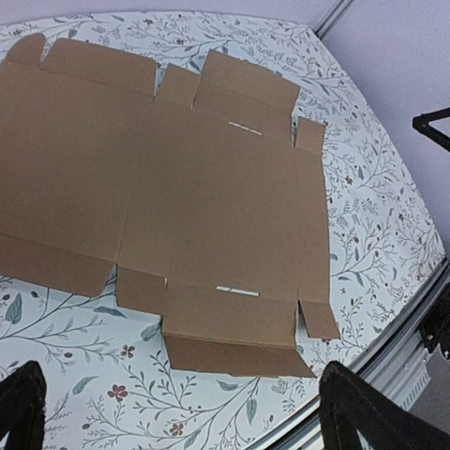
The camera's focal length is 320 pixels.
With 130 mm more along my pointing direction, would I still be short of the brown corrugated-cardboard paper box near [75, 173]? (Y/N) Y
Before grasping the brown corrugated-cardboard paper box near [75, 173], does the gripper need to go left? (Y/N) Y
